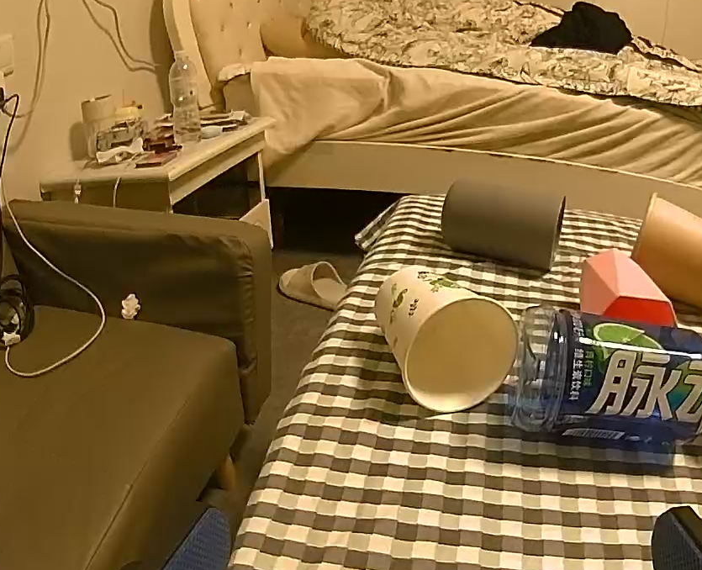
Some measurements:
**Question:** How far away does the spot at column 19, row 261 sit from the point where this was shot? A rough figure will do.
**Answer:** 82 centimeters, roughly.

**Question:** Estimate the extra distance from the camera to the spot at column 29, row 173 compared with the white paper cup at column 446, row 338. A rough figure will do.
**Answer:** Roughly 72 centimeters.

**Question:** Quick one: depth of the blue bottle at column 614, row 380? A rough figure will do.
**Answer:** Estimated at 23 centimeters.

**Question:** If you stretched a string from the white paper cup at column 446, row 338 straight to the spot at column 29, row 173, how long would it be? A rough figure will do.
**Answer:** Looks like 111 centimeters.

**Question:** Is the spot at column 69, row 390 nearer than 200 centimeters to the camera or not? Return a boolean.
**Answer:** True

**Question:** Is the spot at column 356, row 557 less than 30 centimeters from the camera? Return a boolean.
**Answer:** True

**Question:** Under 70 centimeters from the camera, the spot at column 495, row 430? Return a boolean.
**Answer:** True

